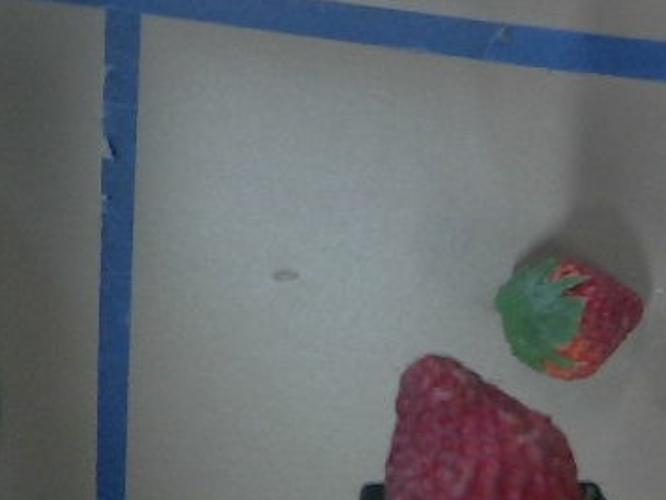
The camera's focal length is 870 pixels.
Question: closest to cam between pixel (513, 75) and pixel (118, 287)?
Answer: Closer: pixel (513, 75)

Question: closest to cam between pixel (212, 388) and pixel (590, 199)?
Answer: Closer: pixel (590, 199)

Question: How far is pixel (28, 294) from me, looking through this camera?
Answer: Roughly 26.6 cm.

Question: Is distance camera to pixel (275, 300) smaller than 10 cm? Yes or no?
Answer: No.

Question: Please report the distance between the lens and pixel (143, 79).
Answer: The depth is 23.8 cm.

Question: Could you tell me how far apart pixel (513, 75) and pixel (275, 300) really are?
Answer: I'd say 9.1 cm.

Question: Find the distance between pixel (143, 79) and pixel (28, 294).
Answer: Straight line: 7.5 cm.

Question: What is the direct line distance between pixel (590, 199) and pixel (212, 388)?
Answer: Roughly 12.3 cm in a straight line.

